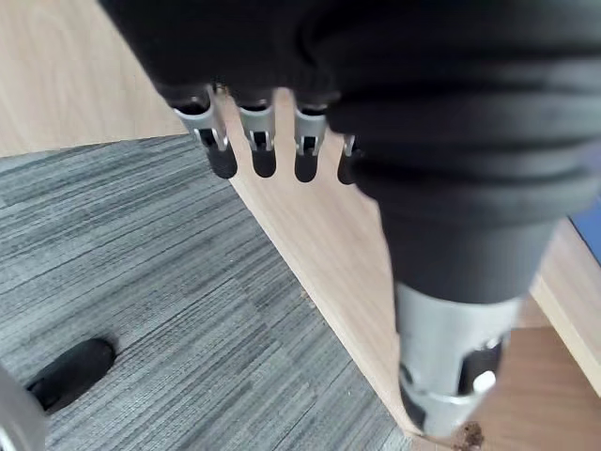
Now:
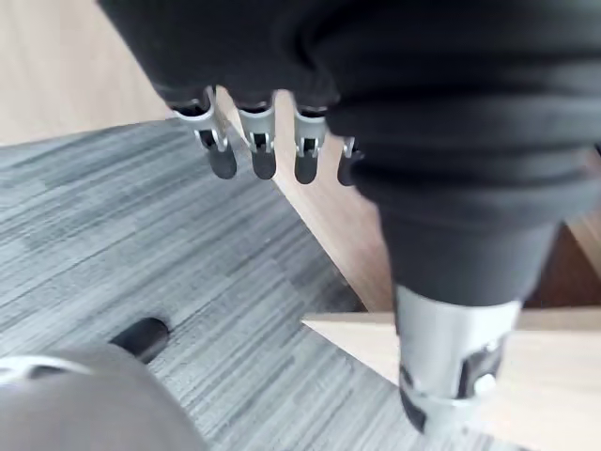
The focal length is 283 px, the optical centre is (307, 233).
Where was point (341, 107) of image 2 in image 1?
on the gripper
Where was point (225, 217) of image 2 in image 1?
[188, 236]
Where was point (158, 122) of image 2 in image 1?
[128, 142]
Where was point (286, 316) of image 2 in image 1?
[246, 339]
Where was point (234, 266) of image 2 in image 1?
[193, 286]
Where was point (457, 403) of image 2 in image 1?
on the gripper
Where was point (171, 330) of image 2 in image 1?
[118, 353]
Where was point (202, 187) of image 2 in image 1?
[166, 207]
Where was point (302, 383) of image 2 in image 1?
[259, 412]
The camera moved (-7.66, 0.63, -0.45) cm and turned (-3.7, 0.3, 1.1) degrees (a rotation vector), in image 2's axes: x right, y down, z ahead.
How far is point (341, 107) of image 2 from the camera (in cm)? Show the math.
In image 1: it moves with the camera, so can't triangulate
Depth by eye ≈ 5.9 cm
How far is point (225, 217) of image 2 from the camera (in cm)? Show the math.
In image 1: (188, 236)
Lens distortion: small
With the camera's turn undone = (188, 236) rotated by (3.7, -0.3, -1.1) degrees = (186, 220)
Shift in x = 186 − 225 = -39 px
Pixels from centre = 186 − 307 = -121 px
Depth = (focal length × move right − pixels from centre × move ahead) ÷ shift = (283 × (-7.66) − (-121) × (-0.45)) ÷ (-39) = (-2167.78 − 54.45) ÷ (-39) = -2222.23 ÷ (-39) = 57.0 cm
